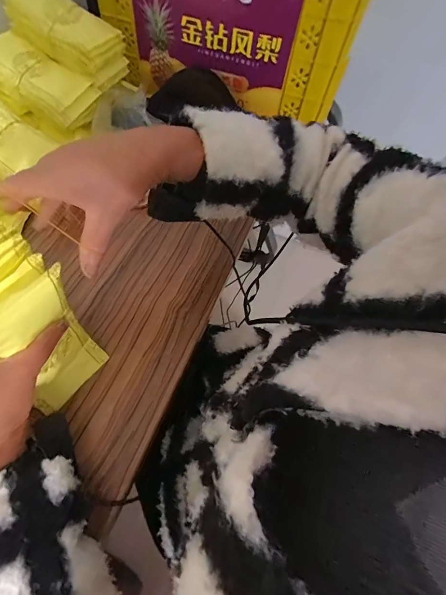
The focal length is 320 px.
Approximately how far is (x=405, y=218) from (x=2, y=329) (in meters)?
0.33

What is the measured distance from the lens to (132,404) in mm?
369

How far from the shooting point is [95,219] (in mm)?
263

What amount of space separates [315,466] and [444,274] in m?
0.13

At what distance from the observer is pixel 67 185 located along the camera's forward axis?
0.795 feet

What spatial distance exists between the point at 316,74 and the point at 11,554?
67.4 cm

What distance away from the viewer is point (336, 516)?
7.19 inches

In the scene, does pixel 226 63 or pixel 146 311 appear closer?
pixel 146 311

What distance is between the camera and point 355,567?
167 millimetres

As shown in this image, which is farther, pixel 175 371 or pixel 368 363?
pixel 175 371

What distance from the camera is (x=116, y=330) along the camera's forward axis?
0.42 meters

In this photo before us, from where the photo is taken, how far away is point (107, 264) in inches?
16.89

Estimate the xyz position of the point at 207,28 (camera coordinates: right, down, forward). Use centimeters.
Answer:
(-2.5, -43.7, 48.1)

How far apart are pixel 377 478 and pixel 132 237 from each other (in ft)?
1.22

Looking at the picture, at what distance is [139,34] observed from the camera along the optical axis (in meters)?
0.53

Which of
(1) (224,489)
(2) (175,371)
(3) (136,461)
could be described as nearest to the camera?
(1) (224,489)

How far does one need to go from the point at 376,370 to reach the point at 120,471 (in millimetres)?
275

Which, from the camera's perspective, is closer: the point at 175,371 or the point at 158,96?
the point at 175,371

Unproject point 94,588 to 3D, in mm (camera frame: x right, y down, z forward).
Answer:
(-99, 221, 256)

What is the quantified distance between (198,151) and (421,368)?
0.22 m

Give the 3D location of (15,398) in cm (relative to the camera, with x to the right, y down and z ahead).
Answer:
(-17.8, 8.6, 27.0)

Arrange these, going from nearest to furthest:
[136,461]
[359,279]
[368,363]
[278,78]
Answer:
1. [368,363]
2. [359,279]
3. [136,461]
4. [278,78]

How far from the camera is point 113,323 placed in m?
0.42
